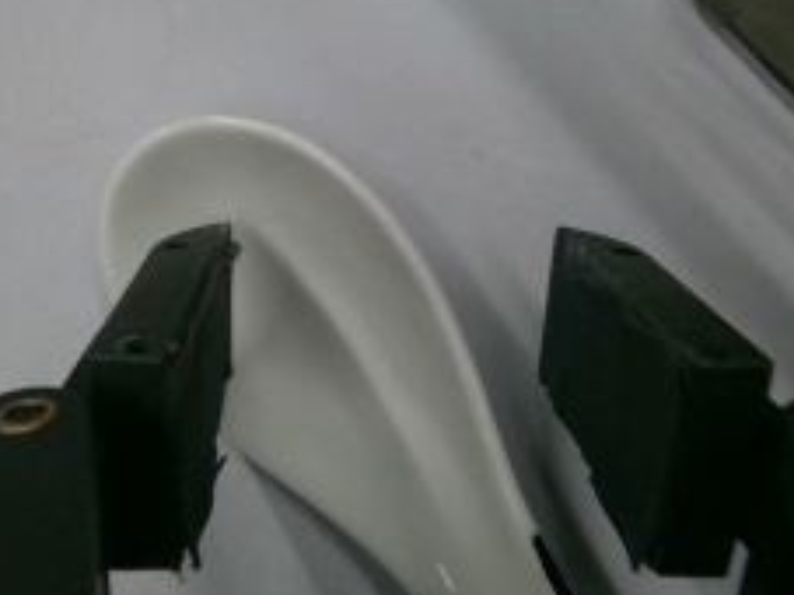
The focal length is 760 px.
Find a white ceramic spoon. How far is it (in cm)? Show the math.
Pixel: (327, 316)
Opposite edges: (264, 470), (453, 320)
Size in pixels = √((453 - 264)² + (470 - 320)²) = 241 px
Actual size ≈ 3.0 cm
Distance = focal length × actual size / size in pixels = 760 × 3.0 / 241 = 9.5 cm
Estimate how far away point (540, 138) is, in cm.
12.1
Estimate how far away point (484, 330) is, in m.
0.110
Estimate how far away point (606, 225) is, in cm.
11.4
